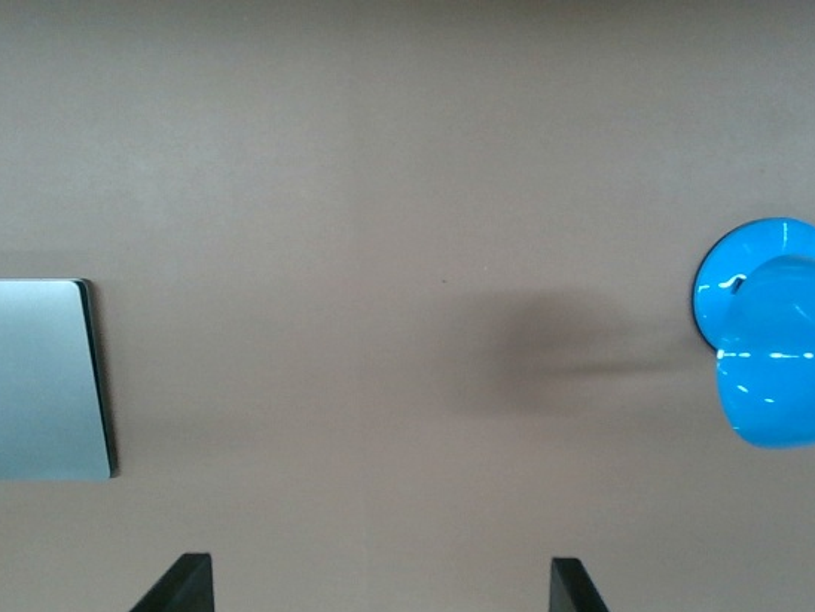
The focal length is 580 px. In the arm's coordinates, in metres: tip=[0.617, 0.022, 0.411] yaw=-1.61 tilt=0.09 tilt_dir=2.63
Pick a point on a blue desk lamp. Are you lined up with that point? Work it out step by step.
Blue desk lamp: at (802, 334)
Going straight down, the gripper lands at: (427, 336)
Offset right in the picture: about 0.220 m
Offset up in the picture: about 0.039 m
Picture right, in the arm's axes = (cos(yaw), sin(yaw)) = (cos(-1.61), sin(-1.61)) = (-0.039, -0.999)
Picture up, in the arm's axes = (-sin(yaw), cos(yaw)) = (0.999, -0.039)
Move = offset right * picture right + offset up * picture up = 0.220 * (-0.039, -0.999) + 0.039 * (0.999, -0.039) = (0.030, -0.221) m
Target = tip + move = (0.617, 0.022) + (0.030, -0.221) = (0.647, -0.199) m
Distance to move = sqrt(0.030^2 + (-0.221)^2) = 0.223 m
Lined up (within 0.02 m)? 0.223 >= 0.02, so no
